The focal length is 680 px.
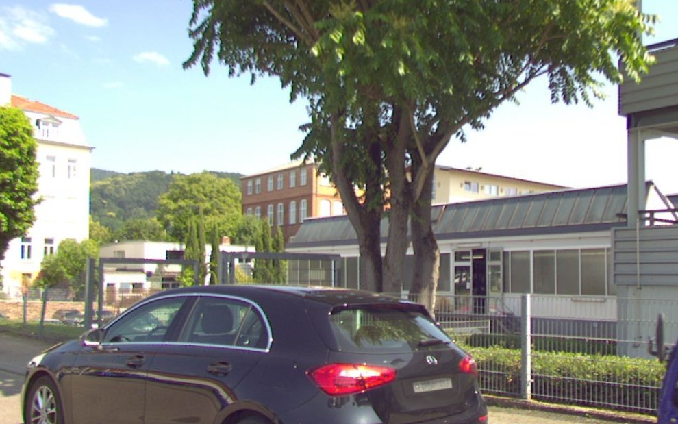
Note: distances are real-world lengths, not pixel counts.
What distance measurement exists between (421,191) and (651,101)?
4979mm

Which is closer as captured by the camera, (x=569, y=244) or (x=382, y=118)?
(x=382, y=118)

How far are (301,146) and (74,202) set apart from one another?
2322 inches

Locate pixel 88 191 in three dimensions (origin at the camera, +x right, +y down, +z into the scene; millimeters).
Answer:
(-23825, -1872, 67357)

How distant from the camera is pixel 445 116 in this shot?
9965mm

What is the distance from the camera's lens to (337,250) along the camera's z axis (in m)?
42.9

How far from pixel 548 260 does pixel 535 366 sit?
76.0 ft

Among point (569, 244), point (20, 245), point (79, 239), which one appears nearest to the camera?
point (20, 245)

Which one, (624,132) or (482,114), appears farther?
(624,132)

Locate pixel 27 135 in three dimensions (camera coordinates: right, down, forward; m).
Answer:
(-8.12, -1.91, 18.62)

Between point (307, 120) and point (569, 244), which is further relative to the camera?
point (569, 244)

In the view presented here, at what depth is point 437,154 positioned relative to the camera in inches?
428

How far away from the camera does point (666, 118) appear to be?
12212mm

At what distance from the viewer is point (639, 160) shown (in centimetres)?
1254

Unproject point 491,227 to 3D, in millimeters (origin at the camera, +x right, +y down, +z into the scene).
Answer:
(7725, 751, 34053)

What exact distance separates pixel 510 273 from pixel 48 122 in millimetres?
51868

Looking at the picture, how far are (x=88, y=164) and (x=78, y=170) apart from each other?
1215 millimetres

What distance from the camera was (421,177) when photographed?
12094mm

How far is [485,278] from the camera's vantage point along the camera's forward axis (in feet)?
107

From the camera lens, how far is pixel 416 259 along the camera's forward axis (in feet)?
38.7

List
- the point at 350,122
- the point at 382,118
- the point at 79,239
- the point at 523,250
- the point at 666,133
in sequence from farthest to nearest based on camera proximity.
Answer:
the point at 79,239
the point at 523,250
the point at 666,133
the point at 350,122
the point at 382,118

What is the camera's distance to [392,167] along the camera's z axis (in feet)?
35.9

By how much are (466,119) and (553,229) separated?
73.3 ft
